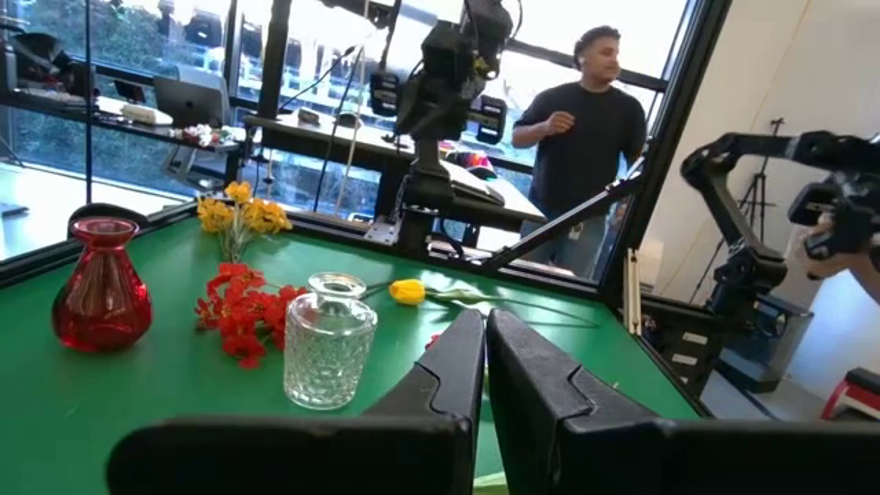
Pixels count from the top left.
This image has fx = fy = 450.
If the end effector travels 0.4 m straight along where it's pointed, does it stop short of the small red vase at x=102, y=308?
no

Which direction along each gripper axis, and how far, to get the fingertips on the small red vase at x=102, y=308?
11.3 in to the left, 4.3 in down, 8.7 in forward

